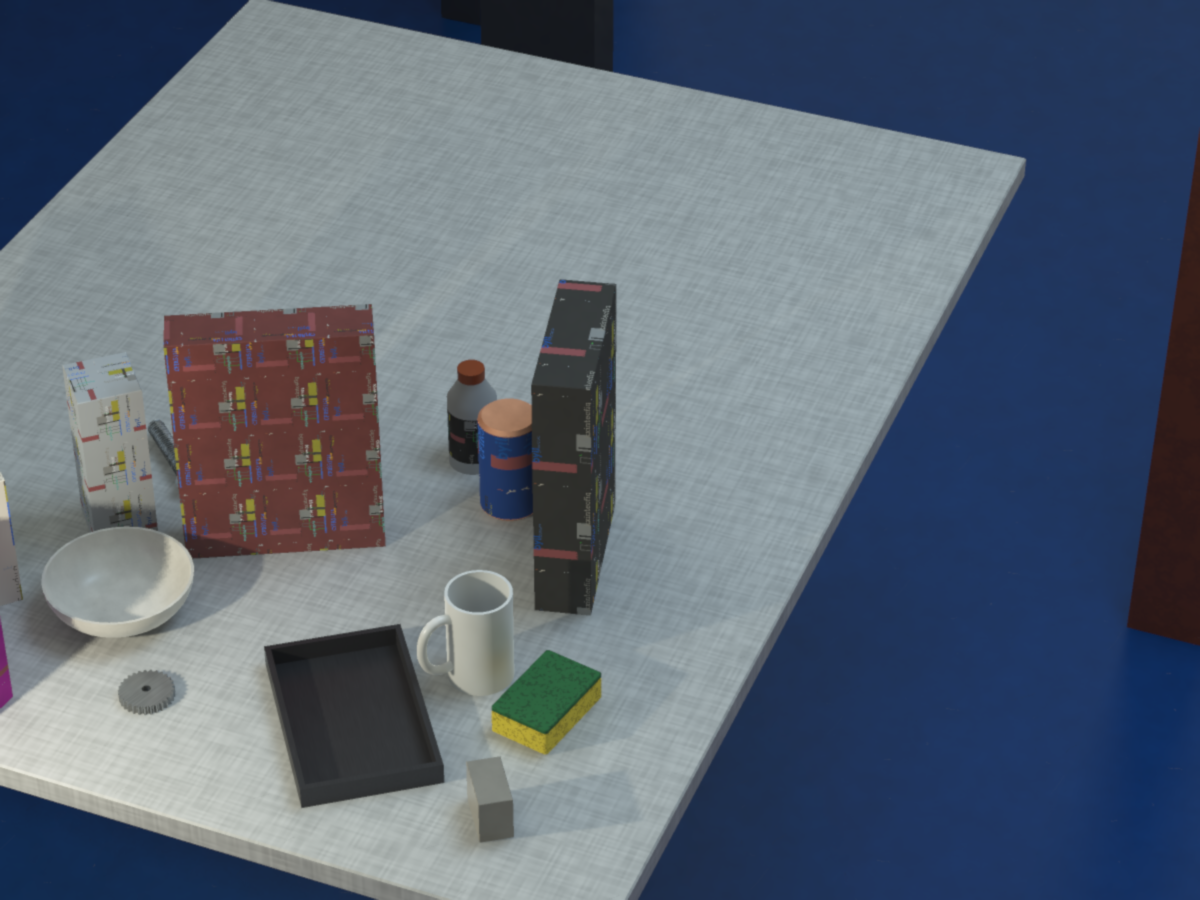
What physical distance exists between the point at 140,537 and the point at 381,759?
1.326 feet

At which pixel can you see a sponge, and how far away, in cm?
[546,702], 295.9 cm

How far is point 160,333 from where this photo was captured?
3.508m

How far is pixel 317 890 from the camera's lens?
410.1 cm

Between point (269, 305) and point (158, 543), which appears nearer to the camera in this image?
point (158, 543)

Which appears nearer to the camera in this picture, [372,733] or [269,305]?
[372,733]

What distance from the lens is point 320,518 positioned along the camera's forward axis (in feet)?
10.394

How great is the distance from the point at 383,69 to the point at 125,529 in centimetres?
104.1

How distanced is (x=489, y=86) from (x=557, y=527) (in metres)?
1.066

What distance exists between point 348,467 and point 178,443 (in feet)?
0.586

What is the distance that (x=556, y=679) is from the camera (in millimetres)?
2986

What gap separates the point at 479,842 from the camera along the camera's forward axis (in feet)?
9.363

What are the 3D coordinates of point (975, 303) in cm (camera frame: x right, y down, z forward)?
(65.2, -25.4, 520.3)

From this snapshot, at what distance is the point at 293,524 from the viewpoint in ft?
10.398

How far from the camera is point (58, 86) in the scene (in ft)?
18.925

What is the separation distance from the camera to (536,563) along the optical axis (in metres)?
3.080

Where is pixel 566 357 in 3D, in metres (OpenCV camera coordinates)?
(-0.033, -0.092, 2.974)

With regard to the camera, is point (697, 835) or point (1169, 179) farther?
point (1169, 179)
